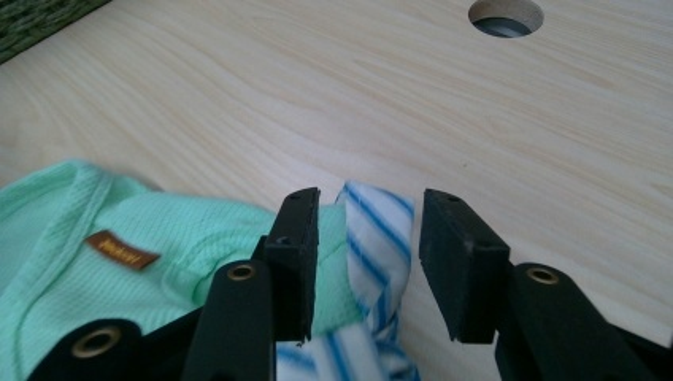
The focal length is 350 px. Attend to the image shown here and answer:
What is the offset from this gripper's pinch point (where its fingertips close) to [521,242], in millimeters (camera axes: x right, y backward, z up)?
(77, -47, -18)

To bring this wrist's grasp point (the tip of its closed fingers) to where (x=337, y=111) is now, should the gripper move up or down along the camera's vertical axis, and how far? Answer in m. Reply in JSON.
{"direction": "up", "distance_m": 0.055}

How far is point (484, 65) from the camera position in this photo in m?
0.218

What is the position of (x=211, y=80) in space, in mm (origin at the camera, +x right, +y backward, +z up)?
(-87, -240, 77)

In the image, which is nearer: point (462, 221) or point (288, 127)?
point (462, 221)

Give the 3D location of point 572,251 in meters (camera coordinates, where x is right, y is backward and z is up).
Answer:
(0.107, -0.155, -0.028)

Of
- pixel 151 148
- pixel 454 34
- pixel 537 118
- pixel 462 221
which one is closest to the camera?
pixel 462 221

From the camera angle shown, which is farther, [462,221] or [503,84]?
[503,84]

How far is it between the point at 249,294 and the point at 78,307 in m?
0.145

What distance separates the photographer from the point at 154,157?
21.0cm

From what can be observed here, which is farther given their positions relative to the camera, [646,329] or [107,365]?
[646,329]

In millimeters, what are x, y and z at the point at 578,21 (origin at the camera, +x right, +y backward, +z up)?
(161, -227, 112)

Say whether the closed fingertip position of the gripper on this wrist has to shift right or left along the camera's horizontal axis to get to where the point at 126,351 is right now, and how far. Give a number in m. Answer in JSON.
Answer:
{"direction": "left", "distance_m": 0.040}

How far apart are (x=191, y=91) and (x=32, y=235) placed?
0.409 feet

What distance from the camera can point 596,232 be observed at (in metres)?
0.157

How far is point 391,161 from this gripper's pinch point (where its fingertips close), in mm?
84

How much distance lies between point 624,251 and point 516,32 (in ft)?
0.534

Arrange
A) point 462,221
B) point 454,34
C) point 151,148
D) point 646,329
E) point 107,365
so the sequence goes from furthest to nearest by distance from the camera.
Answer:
point 454,34
point 151,148
point 646,329
point 462,221
point 107,365

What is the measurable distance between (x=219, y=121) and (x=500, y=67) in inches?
7.11

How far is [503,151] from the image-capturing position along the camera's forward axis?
18.5 cm

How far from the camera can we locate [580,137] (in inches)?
7.23

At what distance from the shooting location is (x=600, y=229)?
6.22 inches

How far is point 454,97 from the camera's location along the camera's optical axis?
0.207 meters

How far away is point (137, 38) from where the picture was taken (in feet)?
0.906

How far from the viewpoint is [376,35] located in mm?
244

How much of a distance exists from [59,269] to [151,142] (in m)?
0.087

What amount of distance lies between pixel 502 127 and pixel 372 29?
11.9cm
